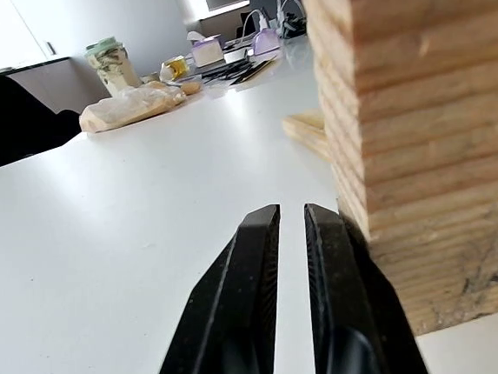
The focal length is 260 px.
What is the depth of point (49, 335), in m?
0.149
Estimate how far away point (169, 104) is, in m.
0.548
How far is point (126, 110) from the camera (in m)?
0.515
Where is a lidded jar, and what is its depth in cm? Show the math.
Pixel: (110, 59)
Edge pixels: (97, 74), (128, 59)
Size in the image = √((128 - 97)² + (74 - 59)²) = 34 px
Actual size ≈ 7.5 cm
Distance from the camera = focal length · actual size / size in the image = 260 · 7.5 / 34 = 57.4 cm
